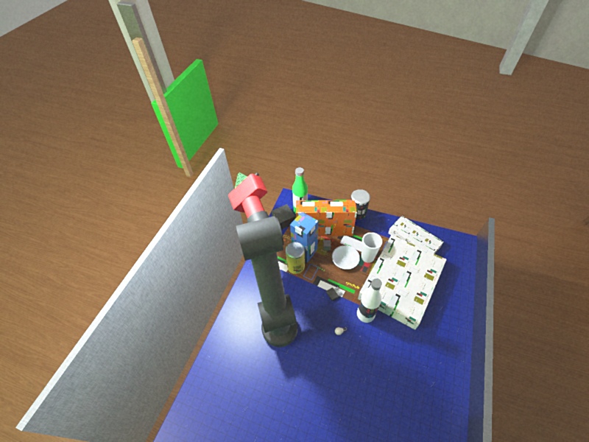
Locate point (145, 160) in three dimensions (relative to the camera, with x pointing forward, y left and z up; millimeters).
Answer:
(2577, 1137, 458)

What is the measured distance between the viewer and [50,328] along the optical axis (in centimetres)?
180.4

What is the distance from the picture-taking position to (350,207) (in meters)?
1.242

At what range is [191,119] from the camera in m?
2.443

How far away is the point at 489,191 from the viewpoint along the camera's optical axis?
2283mm

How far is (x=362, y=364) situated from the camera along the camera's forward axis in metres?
1.057

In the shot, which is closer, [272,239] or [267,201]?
[272,239]

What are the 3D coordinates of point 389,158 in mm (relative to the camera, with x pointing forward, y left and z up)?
(2509, -708, 468)

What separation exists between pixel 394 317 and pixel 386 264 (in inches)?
7.30

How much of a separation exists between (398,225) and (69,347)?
173.9cm

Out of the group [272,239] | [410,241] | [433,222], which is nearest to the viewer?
[272,239]

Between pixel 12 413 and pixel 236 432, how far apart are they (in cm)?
132.5

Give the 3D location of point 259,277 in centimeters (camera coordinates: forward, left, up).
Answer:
(88.5, 9.2, -14.8)

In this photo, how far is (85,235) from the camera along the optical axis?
216.9cm

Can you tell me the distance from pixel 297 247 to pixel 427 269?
465 millimetres

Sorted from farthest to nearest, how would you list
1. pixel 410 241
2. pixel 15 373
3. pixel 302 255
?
pixel 15 373, pixel 410 241, pixel 302 255

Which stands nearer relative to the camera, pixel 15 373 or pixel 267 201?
pixel 15 373

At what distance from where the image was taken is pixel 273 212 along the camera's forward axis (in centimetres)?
137.4

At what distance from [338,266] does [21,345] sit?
5.664 ft

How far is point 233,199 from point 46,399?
0.749 metres

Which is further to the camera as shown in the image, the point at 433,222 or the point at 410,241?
the point at 433,222

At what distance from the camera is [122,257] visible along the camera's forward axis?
205.9 cm

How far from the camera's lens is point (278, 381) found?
103.4 centimetres
